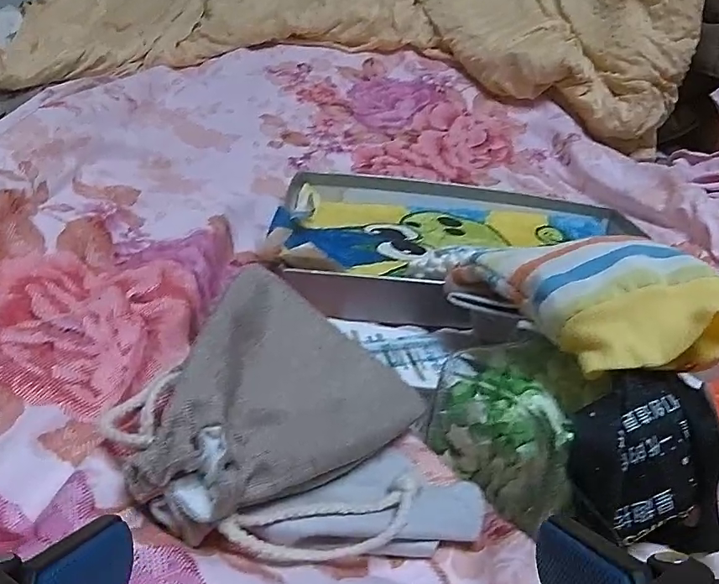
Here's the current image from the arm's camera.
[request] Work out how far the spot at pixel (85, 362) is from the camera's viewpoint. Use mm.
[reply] Approximately 276 millimetres.
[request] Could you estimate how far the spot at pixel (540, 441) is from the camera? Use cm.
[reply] Looks like 26.0 centimetres.
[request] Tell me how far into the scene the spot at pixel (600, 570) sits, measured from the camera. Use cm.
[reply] Depth: 10.4 centimetres.
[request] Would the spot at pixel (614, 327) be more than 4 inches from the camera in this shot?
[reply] Yes.
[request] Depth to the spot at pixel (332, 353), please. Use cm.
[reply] The spot at pixel (332, 353) sits about 29.9 centimetres away.
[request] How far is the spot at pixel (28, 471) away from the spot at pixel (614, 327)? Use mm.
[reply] Around 261 millimetres, point to point.
